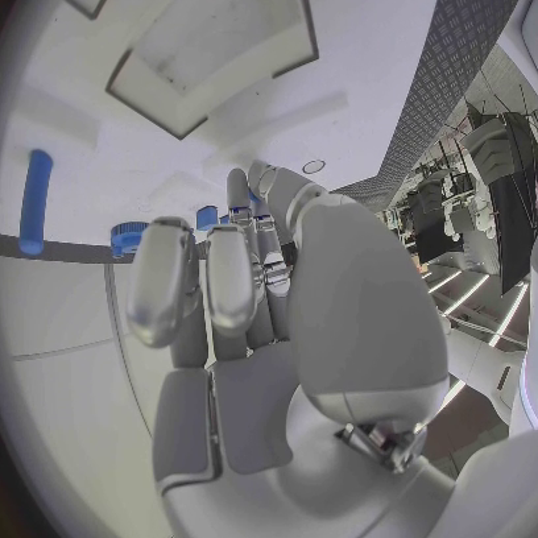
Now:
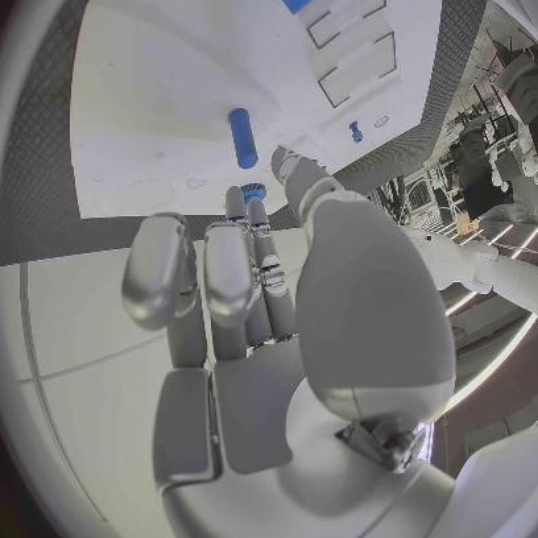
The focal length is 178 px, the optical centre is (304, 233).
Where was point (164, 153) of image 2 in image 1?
out of view
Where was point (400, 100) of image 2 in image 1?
[347, 138]
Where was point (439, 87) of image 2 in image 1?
[412, 131]
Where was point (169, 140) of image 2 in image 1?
out of view
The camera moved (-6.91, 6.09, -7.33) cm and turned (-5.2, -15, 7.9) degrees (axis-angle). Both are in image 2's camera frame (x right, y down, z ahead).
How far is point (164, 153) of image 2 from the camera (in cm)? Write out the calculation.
In image 1: out of view, so can't triangulate
Estimated depth ≈ 12.4 cm
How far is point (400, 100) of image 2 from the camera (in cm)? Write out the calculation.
In image 1: (347, 138)
Lens distortion: too large to triangulate
Estimated depth ≈ 19.6 cm
